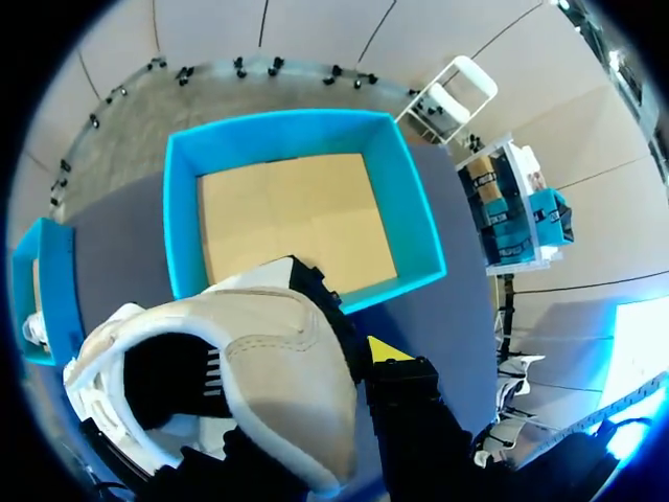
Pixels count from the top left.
Depth reading at pixel (x=256, y=307) in centimetres? Answer in JSON.
Answer:
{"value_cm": 7.6}
Given pixel (x=467, y=343) and pixel (x=181, y=186), return the one farther from the camera. Answer in JSON.
Answer:
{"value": "pixel (x=467, y=343)"}
Is the separation between pixel (x=397, y=144) and the camera under 20 centimetres? Answer in JSON.
Answer:
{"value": false}
Say whether pixel (x=371, y=234) is located less than 60 centimetres from the camera that shot this. Answer in JSON.
Answer:
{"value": true}
If you measured from the camera, how much farther would pixel (x=454, y=323) be than pixel (x=405, y=234) in centimetres? Answer in JSON.
Answer:
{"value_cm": 9.8}
Calculate the distance from pixel (x=397, y=144) to pixel (x=371, y=234). In centimetres, please. Answer in JSON.
Answer:
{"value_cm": 18.4}
